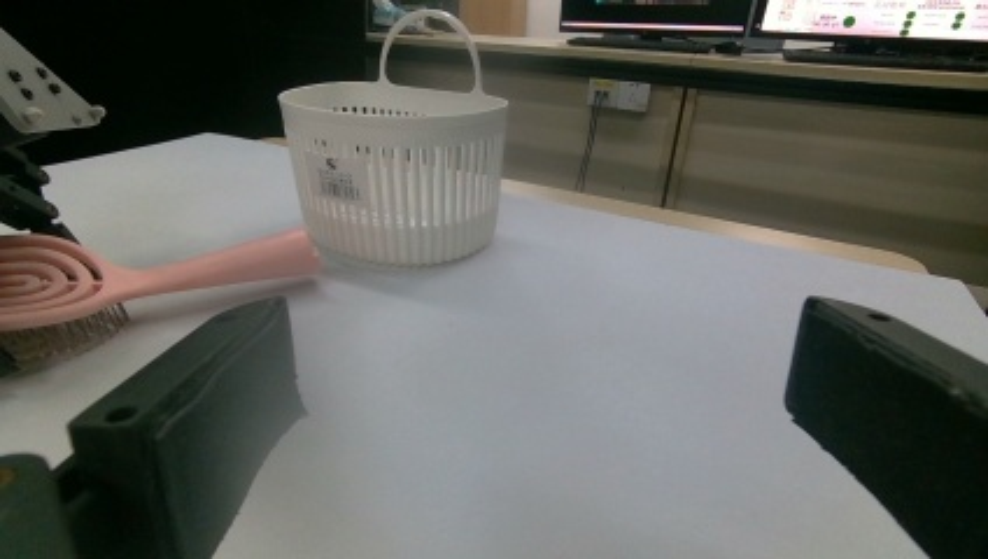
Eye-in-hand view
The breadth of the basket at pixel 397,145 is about 14.2 cm.
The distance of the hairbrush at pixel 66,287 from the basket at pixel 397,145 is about 18.4 cm.
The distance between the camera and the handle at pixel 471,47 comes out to 35.8 cm.
